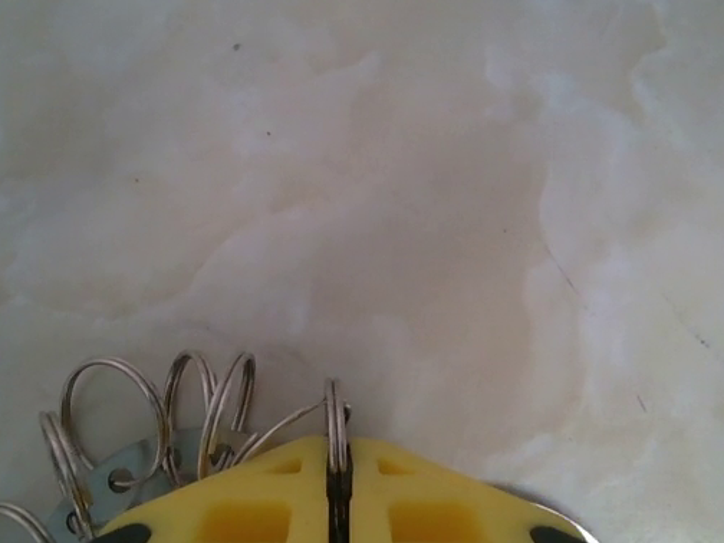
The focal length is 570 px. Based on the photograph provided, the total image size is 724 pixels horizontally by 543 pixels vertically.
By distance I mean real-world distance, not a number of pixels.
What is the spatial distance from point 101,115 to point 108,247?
0.026m

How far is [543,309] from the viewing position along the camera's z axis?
0.105 metres

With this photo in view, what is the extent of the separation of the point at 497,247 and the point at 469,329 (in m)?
0.016

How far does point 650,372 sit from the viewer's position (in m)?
0.105

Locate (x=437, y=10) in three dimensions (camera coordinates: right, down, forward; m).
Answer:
(0.015, -0.052, 0.111)

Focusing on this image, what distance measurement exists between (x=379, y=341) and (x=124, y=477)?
0.051m

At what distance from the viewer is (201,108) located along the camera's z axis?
10.7 centimetres

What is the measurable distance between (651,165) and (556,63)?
2.7cm

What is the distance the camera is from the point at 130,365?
101 mm

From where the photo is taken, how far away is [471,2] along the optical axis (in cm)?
11.2

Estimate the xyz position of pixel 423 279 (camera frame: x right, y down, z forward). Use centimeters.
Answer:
(1.1, 0.1, 10.5)

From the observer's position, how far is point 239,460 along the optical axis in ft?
0.324

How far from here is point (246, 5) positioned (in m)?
0.110

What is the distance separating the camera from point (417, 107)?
10.9 centimetres

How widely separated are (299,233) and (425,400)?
0.125 feet

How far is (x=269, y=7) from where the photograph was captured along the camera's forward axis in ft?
0.360

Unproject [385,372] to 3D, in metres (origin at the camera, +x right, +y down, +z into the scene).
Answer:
(0.004, 0.018, 0.103)

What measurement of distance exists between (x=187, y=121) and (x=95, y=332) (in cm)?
4.3
